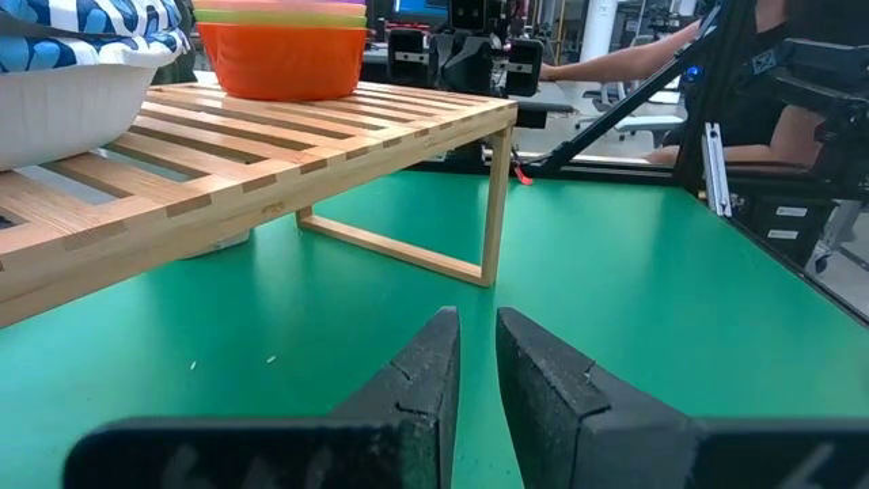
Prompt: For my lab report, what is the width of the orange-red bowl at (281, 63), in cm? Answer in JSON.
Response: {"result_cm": 4.6}

